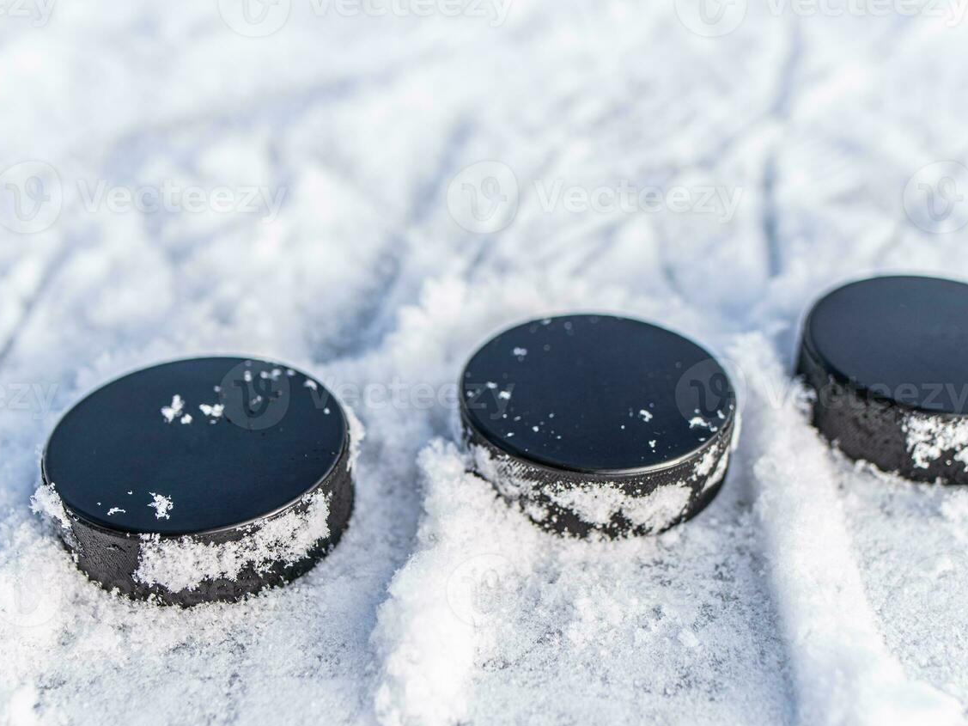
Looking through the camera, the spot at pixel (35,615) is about 334 millimetres away.
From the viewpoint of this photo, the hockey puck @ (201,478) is 340 millimetres away.
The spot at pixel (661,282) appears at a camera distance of 481 millimetres.
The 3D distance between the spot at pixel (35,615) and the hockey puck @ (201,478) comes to 50 millimetres.
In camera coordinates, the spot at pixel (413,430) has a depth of 401 millimetres.
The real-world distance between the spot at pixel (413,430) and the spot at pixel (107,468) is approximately 91 millimetres.
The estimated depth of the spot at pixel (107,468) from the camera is 342 millimetres.
